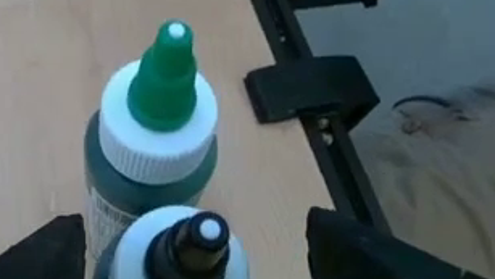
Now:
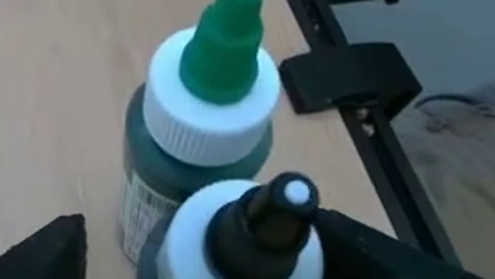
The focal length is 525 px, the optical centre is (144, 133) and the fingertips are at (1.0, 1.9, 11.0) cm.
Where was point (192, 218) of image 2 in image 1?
[133, 237]
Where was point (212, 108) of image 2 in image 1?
[156, 135]
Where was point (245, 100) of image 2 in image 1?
[186, 128]
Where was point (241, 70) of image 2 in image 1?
[179, 103]
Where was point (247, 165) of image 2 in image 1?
[192, 182]
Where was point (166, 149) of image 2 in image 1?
[118, 169]
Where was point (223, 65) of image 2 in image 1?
[162, 100]
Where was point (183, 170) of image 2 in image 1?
[134, 186]
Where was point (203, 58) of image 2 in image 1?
[145, 94]
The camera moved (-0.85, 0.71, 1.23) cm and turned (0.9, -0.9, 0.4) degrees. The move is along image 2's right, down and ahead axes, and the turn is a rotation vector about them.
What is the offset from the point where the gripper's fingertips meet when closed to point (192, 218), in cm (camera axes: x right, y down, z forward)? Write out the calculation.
Match in image 1: (133, 237)
Lens distortion: small
With the camera's turn undone = (133, 237) rotated by (-0.9, 0.9, -0.4) degrees = (142, 246)
Parallax in x = 142 − 192 = -50 px
Pixels from centre = 142 − 144 = -2 px
Depth = (focal length × move right − pixels from centre × move ahead) ÷ parallax = (525 × (-0.85) − (-2) × 1.23) ÷ (-50) = (-446.25 − (-2.46)) ÷ (-50) = -443.79 ÷ (-50) = 8.9 cm
Right of the camera = (x − centre x) × depth ÷ focal length = (192 − 144) × 8.9 ÷ 525 = 0.8 cm
Down from the camera = (y − centre y) × depth ÷ focal length = (218 − 133) × 8.9 ÷ 525 = 1.4 cm
From the fingertips = (right, down, depth) − fingertips = (0.8, 1.4, 8.9) − (1.0, 1.9, 11.0) = (-0.2, -0.5, -2.1) cm
Between the fingers? maybe
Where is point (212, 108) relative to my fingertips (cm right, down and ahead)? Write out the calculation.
Match in image 1: (156, 135)
Lens distortion: small
With the camera's turn undone = (156, 135) rotated by (-0.9, 0.9, -0.4) degrees = (164, 143)
Parallax in x = 164 − 212 = -48 px
Pixels from centre = 164 − 144 = 20 px
Depth = (focal length × move right − pixels from centre × move ahead) ÷ parallax = (525 × (-0.85) − 20 × 1.23) ÷ (-48) = (-446.25 − 24.6) ÷ (-48) = -470.85 ÷ (-48) = 9.8 cm
Right of the camera = (x − centre x) × depth ÷ focal length = (212 − 144) × 9.8 ÷ 525 = 1.3 cm
Down from the camera = (y − centre y) × depth ÷ focal length = (108 − 133) × 9.8 ÷ 525 = -0.5 cm
From the fingertips = (right, down, depth) − fingertips = (1.3, -0.5, 9.8) − (1.0, 1.9, 11.0) = (0.3, -2.4, -1.2) cm
Between the fingers? no
